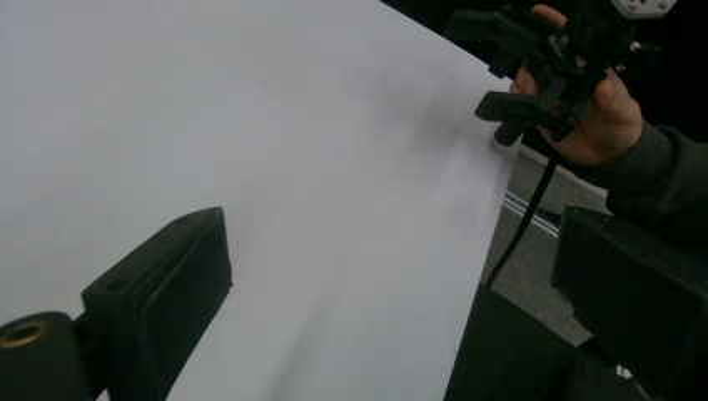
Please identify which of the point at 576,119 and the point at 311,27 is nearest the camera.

The point at 576,119

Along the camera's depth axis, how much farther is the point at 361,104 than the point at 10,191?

15.5 cm

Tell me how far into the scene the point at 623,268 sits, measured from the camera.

7.3 cm

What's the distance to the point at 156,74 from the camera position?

31.4 cm

